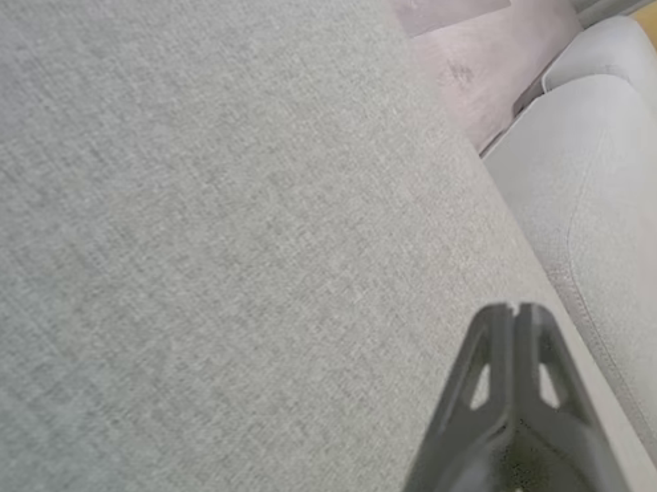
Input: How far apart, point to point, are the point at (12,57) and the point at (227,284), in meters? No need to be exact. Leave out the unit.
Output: 0.07
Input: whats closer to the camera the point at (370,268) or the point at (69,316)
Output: point at (69,316)
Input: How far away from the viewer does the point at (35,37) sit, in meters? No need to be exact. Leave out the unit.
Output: 0.18
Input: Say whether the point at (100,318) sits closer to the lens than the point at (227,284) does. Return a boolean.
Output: true
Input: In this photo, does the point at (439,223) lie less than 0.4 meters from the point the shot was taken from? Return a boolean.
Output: true
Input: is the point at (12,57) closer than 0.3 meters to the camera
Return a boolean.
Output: true
